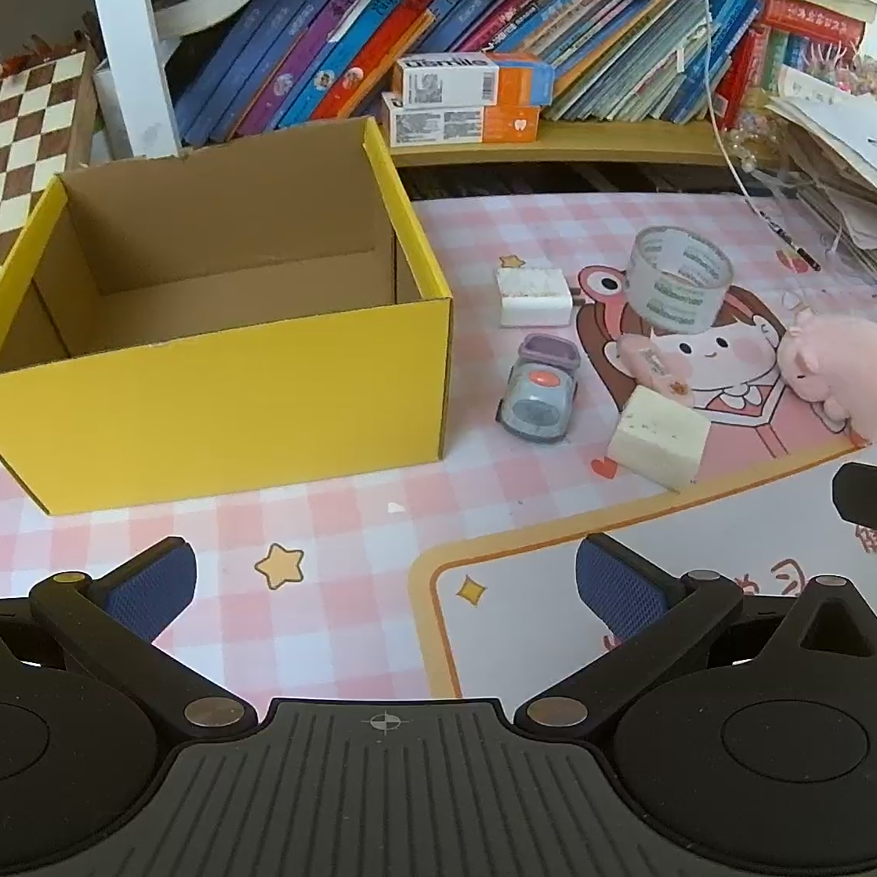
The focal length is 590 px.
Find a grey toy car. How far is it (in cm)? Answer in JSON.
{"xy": [538, 389], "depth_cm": 31.1}
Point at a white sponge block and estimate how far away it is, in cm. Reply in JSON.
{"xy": [659, 439], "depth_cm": 29.8}
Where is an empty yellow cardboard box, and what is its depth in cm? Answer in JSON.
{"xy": [199, 400], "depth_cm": 25.5}
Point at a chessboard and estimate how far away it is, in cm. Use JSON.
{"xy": [3, 188], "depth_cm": 38.3}
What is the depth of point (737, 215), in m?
0.517
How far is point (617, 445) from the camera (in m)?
0.312
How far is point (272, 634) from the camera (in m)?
0.263
